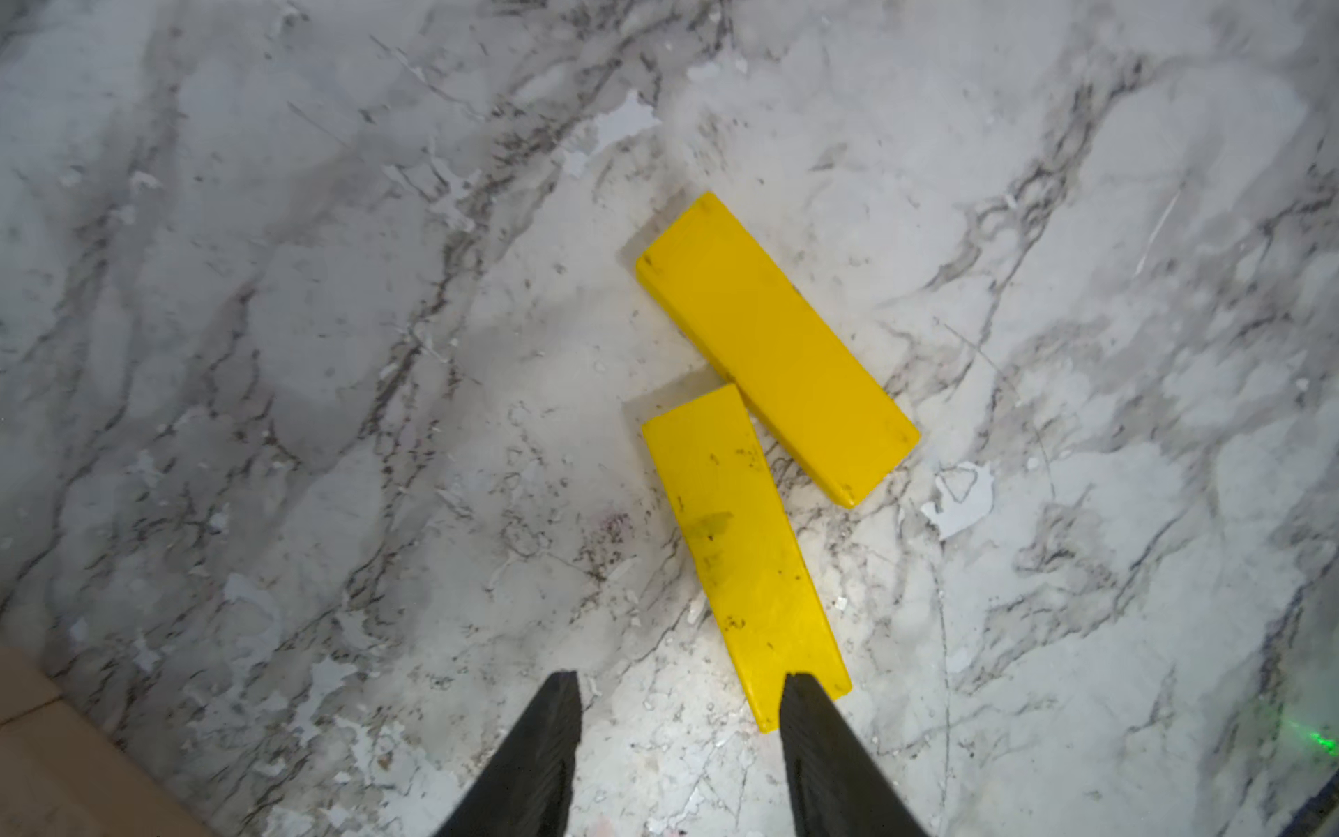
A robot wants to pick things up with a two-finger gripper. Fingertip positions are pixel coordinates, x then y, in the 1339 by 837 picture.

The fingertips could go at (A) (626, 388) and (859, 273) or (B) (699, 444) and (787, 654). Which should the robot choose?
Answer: A

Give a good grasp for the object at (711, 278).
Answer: [[668, 571], [826, 315]]

